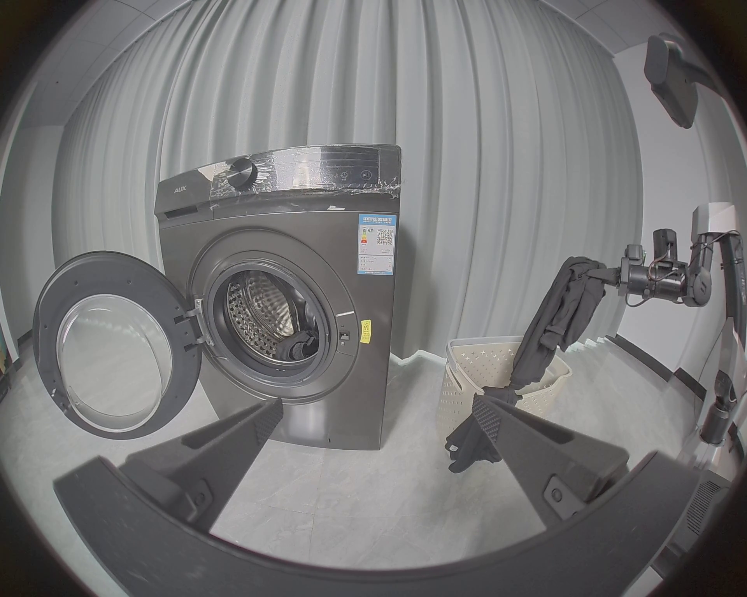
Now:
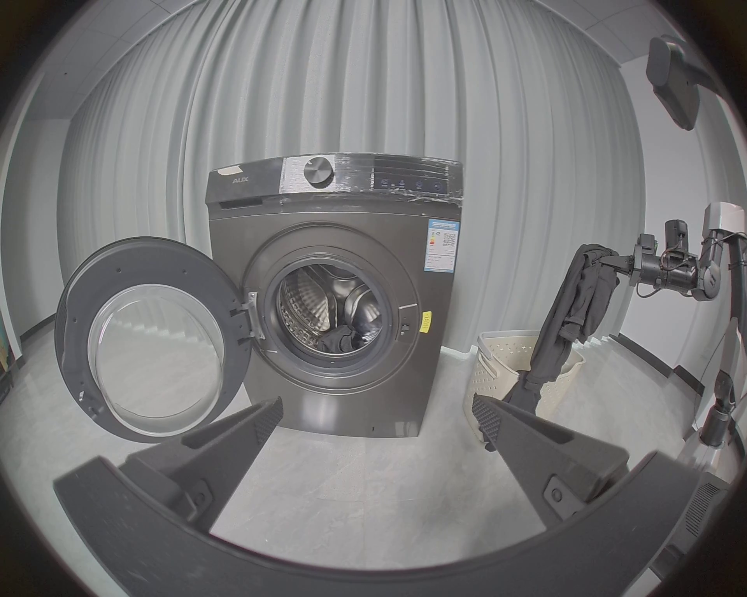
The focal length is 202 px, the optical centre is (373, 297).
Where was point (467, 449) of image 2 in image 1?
[434, 466]
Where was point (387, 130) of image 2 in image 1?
[355, 124]
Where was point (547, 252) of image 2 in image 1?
[535, 250]
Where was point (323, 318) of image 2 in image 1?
[284, 323]
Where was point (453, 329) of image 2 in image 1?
[432, 332]
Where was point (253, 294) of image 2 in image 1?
[199, 301]
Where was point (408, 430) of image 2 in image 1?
[367, 442]
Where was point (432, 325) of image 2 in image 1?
[373, 335]
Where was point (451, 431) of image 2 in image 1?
[419, 445]
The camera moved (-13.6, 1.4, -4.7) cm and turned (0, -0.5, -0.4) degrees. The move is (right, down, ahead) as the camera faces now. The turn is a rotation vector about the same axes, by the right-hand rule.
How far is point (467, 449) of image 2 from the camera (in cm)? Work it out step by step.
Same point in image 1: (434, 466)
Lens distortion: too large to triangulate
Depth ~ 57.4 cm
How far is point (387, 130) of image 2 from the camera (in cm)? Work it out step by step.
Same point in image 1: (355, 124)
Lens distortion: too large to triangulate
Depth ~ 78.8 cm
